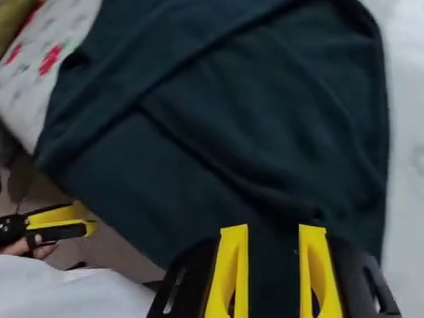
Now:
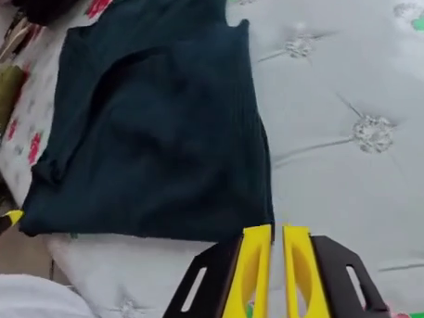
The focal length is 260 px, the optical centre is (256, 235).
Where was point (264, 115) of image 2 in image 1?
[382, 30]
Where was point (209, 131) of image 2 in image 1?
[332, 27]
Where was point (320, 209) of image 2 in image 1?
out of view
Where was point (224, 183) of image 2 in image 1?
[351, 69]
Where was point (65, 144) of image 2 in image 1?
[115, 34]
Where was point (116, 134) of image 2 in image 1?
[205, 20]
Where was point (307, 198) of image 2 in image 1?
out of view
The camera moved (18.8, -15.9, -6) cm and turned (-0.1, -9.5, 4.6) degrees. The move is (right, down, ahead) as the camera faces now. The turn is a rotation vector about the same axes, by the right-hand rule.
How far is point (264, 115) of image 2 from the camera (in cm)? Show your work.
In image 1: (382, 30)
Lens distortion: too large to triangulate
Depth by eye ~ 30.5 cm
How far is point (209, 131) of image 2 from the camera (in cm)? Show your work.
In image 1: (332, 27)
Lens distortion: too large to triangulate
Depth by eye ~ 32.3 cm
